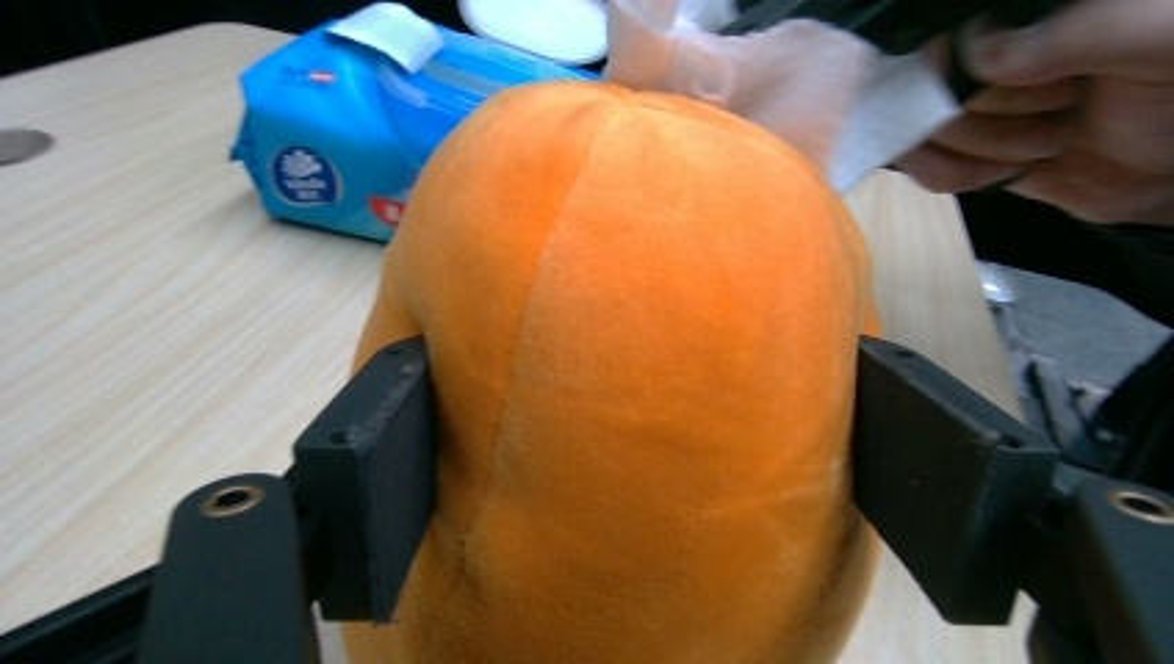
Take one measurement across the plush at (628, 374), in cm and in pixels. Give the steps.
Real size ~ 5.8 cm
Edge pixels: (436, 372), (854, 377)
Apparent size = sqrt((854 - 436)**2 + (377 - 372)**2) = 418 px
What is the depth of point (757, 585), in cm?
7.6
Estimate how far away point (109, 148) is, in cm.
32.9
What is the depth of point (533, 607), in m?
0.076
